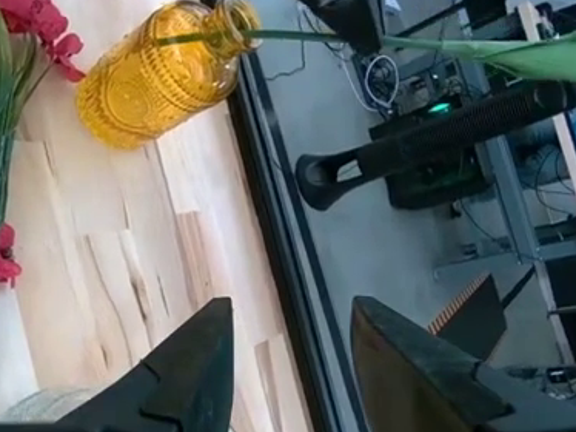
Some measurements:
Query: I'd like the real length of the yellow vase at (151, 84), please. Measure in millimetres.
Result: 130
Query: the yellow vase at (151, 84) how wide
Measure in millimetres.
Result: 59
